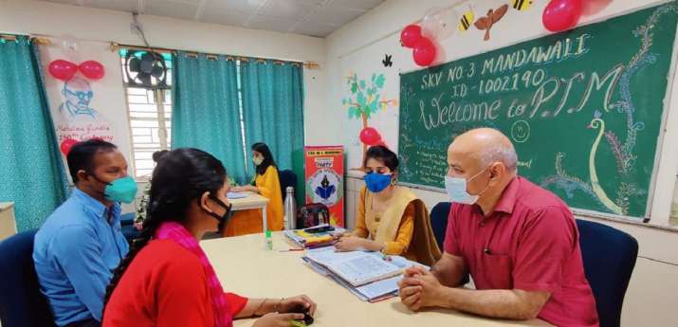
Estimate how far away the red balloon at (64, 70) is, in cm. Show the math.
Edges: (47, 70), (77, 70)
Real size ≈ 31.6 cm
Size in the image = 77 - 47 = 30 px
Focal length ≈ 310 px
Distance = focal length · real size / size in the image = 310 · 31.6 / 30 = 326.5 cm
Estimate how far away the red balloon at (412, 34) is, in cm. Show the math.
Edges: (411, 23), (411, 48)
Real size ≈ 22.7 cm
Size in the image = 48 - 23 = 25 px
Distance = focal length · real size / size in the image = 310 · 22.7 / 25 = 281.5 cm
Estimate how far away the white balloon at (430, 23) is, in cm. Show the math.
Edges: (438, 7), (435, 39)
Real size ≈ 28.9 cm
Size in the image = √((438 - 435)² + (39 - 7)²) = 32 px
Distance = focal length · real size / size in the image = 310 · 28.9 / 32 = 280.0 cm
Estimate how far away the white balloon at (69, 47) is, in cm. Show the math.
Edges: (70, 37), (70, 60)
Real size ≈ 25.5 cm
Size in the image = 60 - 37 = 23 px
Distance = focal length · real size / size in the image = 310 · 25.5 / 23 = 343.7 cm
